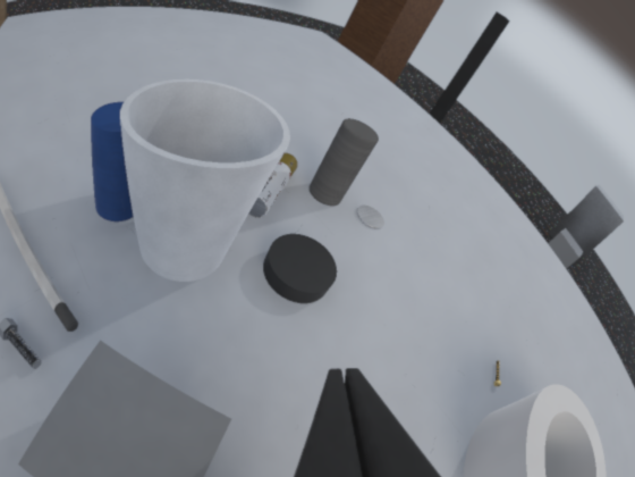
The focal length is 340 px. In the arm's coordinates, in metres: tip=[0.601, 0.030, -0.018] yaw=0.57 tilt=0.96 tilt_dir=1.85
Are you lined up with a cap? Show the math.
Cap: at (299, 268)
Where the gripper would land if it went straight down: (274, 424)
Error right in the image ≈ 0.008 m
Error up in the image ≈ 0.086 m
Image right, in the arm's axes = (cos(yaw), sin(yaw)) = (cos(0.57), sin(0.57)) = (0.842, 0.540)
Image up, in the arm's axes = (-sin(yaw), cos(yaw)) = (-0.540, 0.842)
Move = error right * image right + error up * image up = 0.008 * (0.842, 0.540) + 0.086 * (-0.540, 0.842) = (-0.040, 0.077) m
Target = tip + move = (0.601, 0.030) + (-0.040, 0.077) = (0.561, 0.107) m
Distance to move = sqrt((-0.040)^2 + 0.077^2) = 0.087 m
Lined up (within 0.02 m)? 0.087 >= 0.02, so no
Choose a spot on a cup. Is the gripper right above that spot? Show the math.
Cup: at (192, 192)
Where the gripper would land if it went straight down: (274, 424)
Error right in the image ≈ -0.057 m
Error up in the image ≈ 0.059 m
Image right, in the arm's axes = (cos(yaw), sin(yaw)) = (cos(0.57), sin(0.57)) = (0.842, 0.540)
Image up, in the arm's axes = (-sin(yaw), cos(yaw)) = (-0.540, 0.842)
Move = error right * image right + error up * image up = -0.057 * (0.842, 0.540) + 0.059 * (-0.540, 0.842) = (-0.080, 0.019) m
Target = tip + move = (0.601, 0.030) + (-0.080, 0.019) = (0.521, 0.049) m
Distance to move = sqrt((-0.080)^2 + 0.019^2) = 0.082 m
Lined up (within 0.02 m)? 0.082 >= 0.02, so no
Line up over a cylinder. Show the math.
Cylinder: at (109, 165)
Where the gripper would land if it went straight down: (274, 424)
Error right in the image ≈ -0.108 m
Error up in the image ≈ 0.098 m
Image right, in the arm's axes = (cos(yaw), sin(yaw)) = (cos(0.57), sin(0.57)) = (0.842, 0.540)
Image up, in the arm's axes = (-sin(yaw), cos(yaw)) = (-0.540, 0.842)
Move = error right * image right + error up * image up = -0.108 * (0.842, 0.540) + 0.098 * (-0.540, 0.842) = (-0.144, 0.024) m
Target = tip + move = (0.601, 0.030) + (-0.144, 0.024) = (0.457, 0.054) m
Distance to move = sqrt((-0.144)^2 + 0.024^2) = 0.146 m
Lined up before moving (within 0.02 m)? 0.146 >= 0.02, so no
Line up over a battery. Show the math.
Battery: at (274, 185)
Where the gripper would land if it went straight down: (274, 424)
Error right in the image ≈ -0.012 m
Error up in the image ≈ 0.149 m
Image right, in the arm's axes = (cos(yaw), sin(yaw)) = (cos(0.57), sin(0.57)) = (0.842, 0.540)
Image up, in the arm's axes = (-sin(yaw), cos(yaw)) = (-0.540, 0.842)
Move = error right * image right + error up * image up = -0.012 * (0.842, 0.540) + 0.149 * (-0.540, 0.842) = (-0.091, 0.119) m
Target = tip + move = (0.601, 0.030) + (-0.091, 0.119) = (0.510, 0.149) m
Distance to move = sqrt((-0.091)^2 + 0.119^2) = 0.150 m
Lined up before moving (within 0.02 m)? 0.150 >= 0.02, so no
